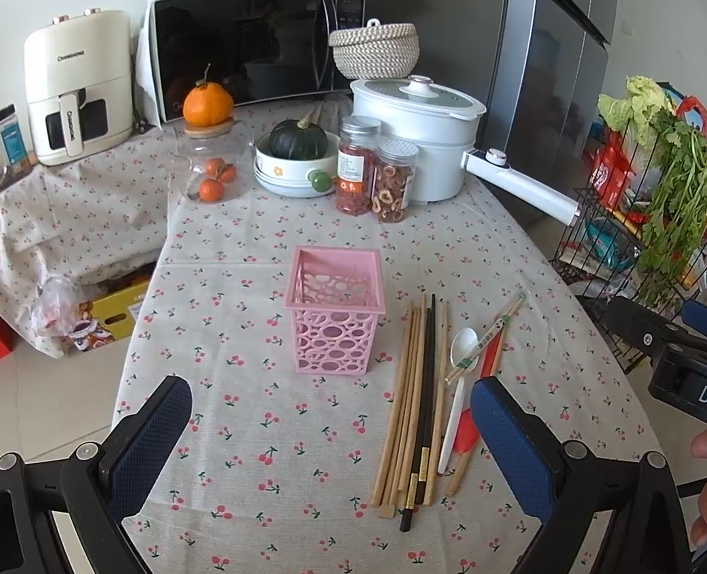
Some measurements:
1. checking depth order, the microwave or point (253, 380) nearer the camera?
Point (253, 380), I think.
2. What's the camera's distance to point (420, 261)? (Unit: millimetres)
It's roughly 457 mm from the lens.
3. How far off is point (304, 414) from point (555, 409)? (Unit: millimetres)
My estimate is 264 mm.
